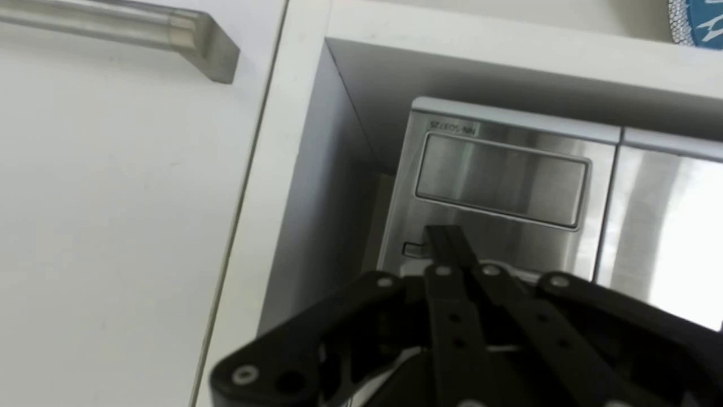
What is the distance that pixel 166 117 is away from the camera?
0.601 feet

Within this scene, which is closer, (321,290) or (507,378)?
(507,378)

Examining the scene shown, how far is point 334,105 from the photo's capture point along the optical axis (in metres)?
0.216

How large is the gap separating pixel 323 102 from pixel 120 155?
0.093 metres

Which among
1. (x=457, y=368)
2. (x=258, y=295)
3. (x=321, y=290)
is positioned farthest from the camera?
(x=321, y=290)

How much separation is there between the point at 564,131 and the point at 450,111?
48mm

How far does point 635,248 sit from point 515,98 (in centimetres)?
8.3

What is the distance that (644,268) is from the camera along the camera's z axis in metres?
0.167

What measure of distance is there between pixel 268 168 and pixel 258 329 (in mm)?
68

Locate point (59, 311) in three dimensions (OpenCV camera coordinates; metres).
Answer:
(-0.133, 0.047, 0.181)

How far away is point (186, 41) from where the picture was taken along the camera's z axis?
0.492 ft

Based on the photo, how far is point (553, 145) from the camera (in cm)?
17.4

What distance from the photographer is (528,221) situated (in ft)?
0.569

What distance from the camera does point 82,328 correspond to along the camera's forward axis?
180 millimetres

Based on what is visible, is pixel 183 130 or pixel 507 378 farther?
pixel 183 130

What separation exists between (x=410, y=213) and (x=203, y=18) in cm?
11.1

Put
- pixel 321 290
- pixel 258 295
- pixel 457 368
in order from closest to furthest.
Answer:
pixel 457 368 → pixel 258 295 → pixel 321 290

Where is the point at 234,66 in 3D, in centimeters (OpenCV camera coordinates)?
(-5.6, -6.0, 18.0)

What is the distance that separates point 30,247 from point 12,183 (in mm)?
31

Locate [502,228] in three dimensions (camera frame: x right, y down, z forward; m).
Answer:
(0.058, 0.010, 0.174)

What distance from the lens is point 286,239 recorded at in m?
0.185

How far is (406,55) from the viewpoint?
0.179m
